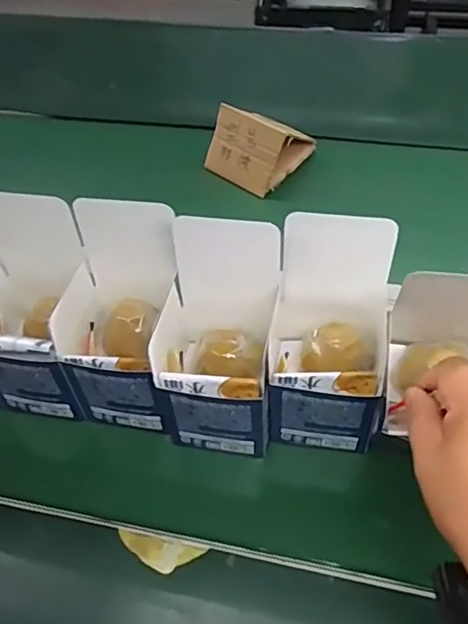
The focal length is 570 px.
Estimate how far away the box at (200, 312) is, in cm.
44.2
